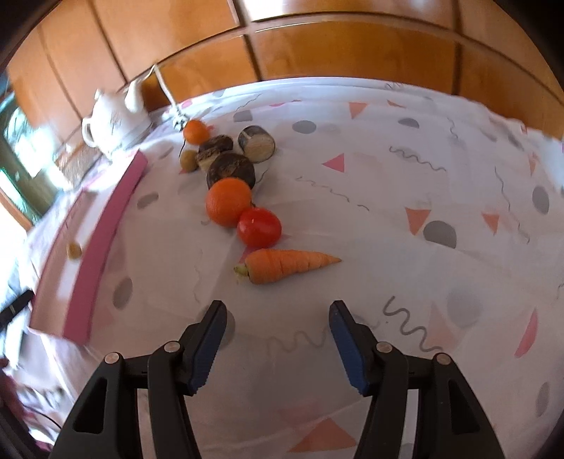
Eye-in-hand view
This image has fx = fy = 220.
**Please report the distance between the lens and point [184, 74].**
34.2cm, roughly.

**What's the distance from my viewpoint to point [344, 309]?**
Depth: 10.5cm.

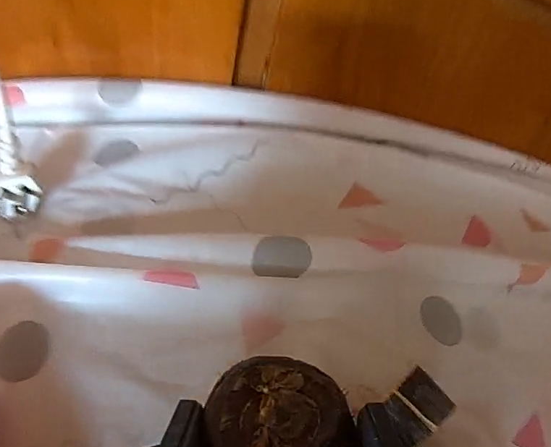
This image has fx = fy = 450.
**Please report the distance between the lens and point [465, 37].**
29.6cm, roughly.

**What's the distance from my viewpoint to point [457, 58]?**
Depth: 30.9cm.

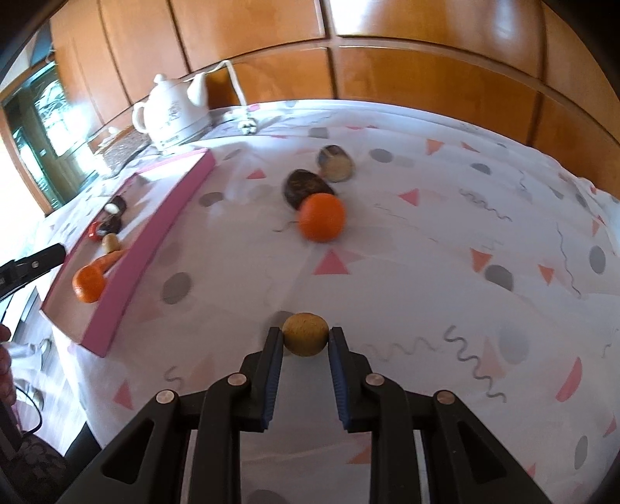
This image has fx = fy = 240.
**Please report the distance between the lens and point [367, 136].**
27.5cm, roughly.

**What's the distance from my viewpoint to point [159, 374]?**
Depth: 13.7cm.

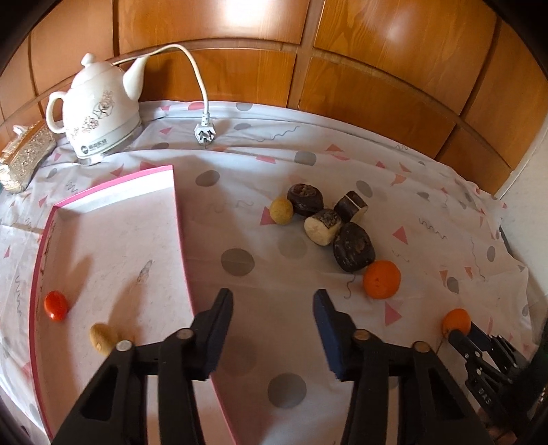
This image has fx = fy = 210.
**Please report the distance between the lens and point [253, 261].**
19.1cm, roughly.

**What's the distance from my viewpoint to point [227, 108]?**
Depth: 32.8cm.

